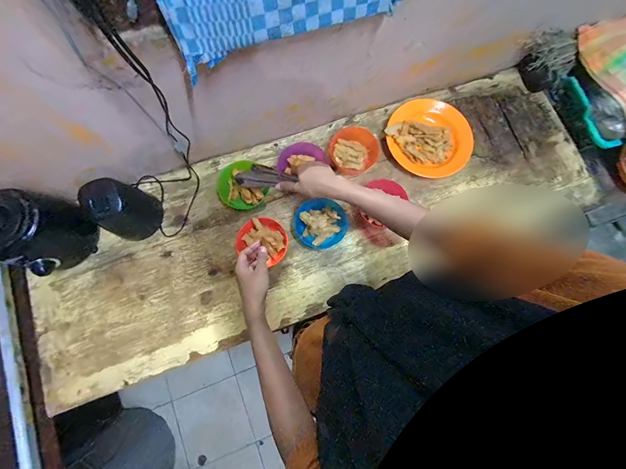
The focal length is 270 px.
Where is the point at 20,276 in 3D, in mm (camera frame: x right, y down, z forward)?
(-643, 93, 599)

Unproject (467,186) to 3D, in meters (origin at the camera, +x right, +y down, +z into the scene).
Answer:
(0.392, -0.122, 0.694)

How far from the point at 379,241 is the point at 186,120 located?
0.485 meters

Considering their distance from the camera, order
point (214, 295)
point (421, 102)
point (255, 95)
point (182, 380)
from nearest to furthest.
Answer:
point (255, 95)
point (214, 295)
point (421, 102)
point (182, 380)

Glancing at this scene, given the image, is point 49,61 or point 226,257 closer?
point 49,61

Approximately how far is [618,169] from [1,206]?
1445 mm

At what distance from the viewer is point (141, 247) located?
63.1cm

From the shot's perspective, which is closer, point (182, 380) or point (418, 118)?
point (418, 118)

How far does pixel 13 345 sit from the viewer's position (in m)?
0.553

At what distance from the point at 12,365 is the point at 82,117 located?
0.508 metres

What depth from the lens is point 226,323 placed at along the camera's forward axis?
0.603 metres

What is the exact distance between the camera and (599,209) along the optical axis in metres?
0.730

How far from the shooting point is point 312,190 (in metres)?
0.500

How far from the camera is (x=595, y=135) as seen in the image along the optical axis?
703 millimetres

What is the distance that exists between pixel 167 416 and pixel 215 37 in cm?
144.2

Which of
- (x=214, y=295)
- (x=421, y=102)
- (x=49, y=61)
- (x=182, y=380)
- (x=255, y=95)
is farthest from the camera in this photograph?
(x=182, y=380)

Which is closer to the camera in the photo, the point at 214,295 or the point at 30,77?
the point at 30,77

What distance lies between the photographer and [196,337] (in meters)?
0.596

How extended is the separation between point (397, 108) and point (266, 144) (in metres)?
0.345

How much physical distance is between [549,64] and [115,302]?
1202 mm

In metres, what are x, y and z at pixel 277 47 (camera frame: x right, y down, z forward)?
(-0.062, -0.323, 0.470)

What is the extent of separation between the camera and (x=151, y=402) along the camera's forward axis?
117.9 cm

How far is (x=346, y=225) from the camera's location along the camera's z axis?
0.648 m
